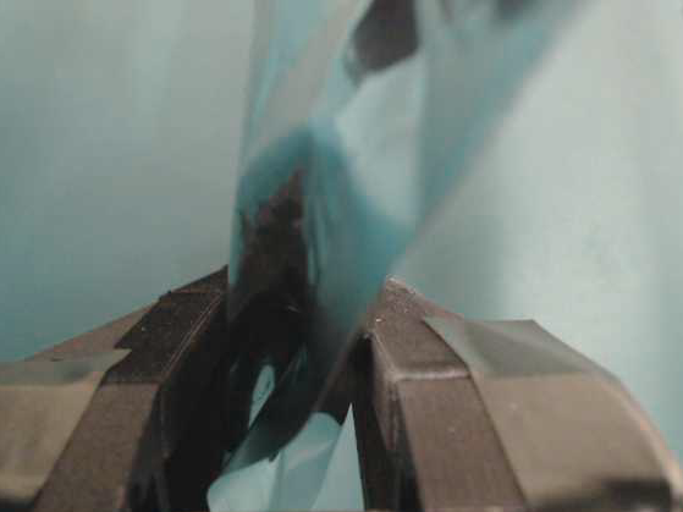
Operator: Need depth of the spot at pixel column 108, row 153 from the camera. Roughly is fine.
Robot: Around 8 inches.
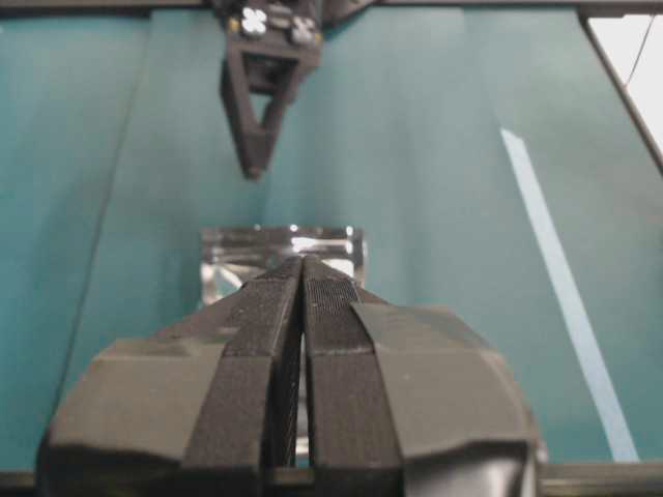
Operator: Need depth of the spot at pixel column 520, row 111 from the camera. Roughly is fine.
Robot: Around 25 inches.
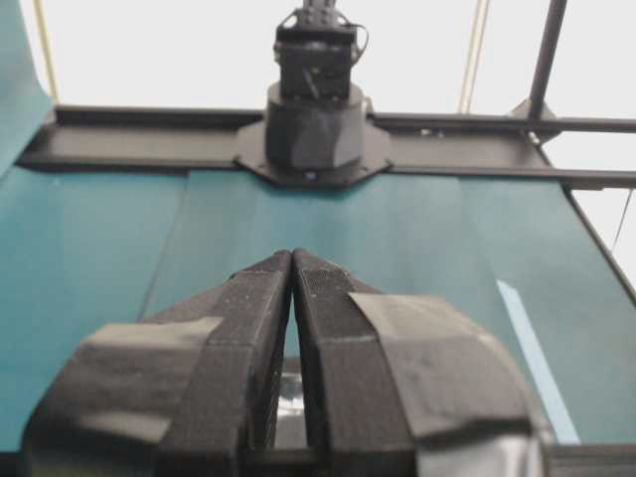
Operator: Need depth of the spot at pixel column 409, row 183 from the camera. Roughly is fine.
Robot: Around 33 inches.
